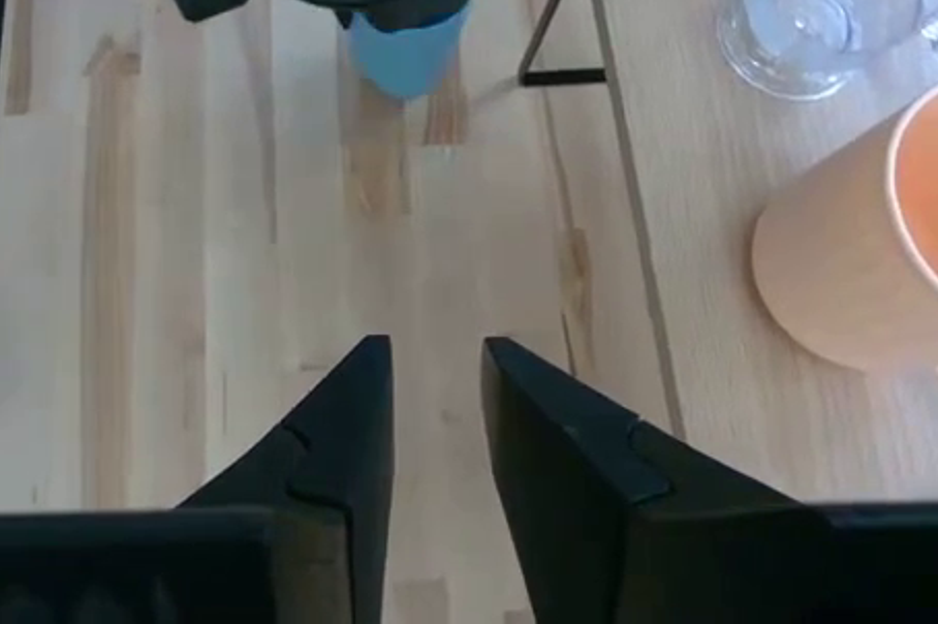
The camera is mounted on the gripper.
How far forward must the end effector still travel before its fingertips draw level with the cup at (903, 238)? 8.1 centimeters
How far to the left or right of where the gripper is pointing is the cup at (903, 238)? 13.3 centimeters to the right
